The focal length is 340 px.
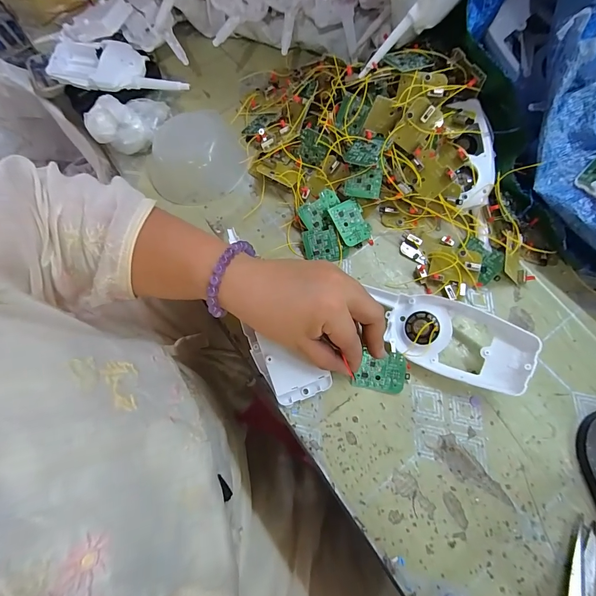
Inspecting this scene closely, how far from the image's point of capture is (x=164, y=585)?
243 millimetres

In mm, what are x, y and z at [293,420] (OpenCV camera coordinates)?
(-4, 101, 282)

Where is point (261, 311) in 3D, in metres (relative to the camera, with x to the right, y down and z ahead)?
(-0.025, 0.009, 0.240)

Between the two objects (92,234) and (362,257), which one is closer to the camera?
(92,234)

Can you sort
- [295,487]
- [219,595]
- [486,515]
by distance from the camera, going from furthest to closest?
[295,487] → [219,595] → [486,515]

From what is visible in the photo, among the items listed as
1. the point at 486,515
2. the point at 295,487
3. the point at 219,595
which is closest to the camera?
the point at 486,515

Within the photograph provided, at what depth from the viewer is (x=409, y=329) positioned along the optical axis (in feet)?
0.95

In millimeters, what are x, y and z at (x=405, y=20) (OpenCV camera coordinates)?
(93, -240, 283)

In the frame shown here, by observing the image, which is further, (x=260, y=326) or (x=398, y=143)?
(x=398, y=143)

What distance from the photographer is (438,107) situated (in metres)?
0.30

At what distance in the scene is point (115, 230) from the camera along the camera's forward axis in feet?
0.87

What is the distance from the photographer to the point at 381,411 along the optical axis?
0.28m

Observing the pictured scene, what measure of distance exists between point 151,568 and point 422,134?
15.83 inches

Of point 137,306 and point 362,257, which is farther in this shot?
point 137,306

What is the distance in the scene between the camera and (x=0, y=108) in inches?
22.53

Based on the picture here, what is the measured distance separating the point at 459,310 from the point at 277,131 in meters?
0.28

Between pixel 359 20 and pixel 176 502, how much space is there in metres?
0.54

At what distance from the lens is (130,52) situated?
15.58 inches

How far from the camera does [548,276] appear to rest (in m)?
0.31

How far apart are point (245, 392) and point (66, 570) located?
1.053 ft

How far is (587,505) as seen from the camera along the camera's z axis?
0.25m

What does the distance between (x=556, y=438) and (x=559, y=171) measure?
22.6 centimetres

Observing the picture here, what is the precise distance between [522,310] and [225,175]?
322mm
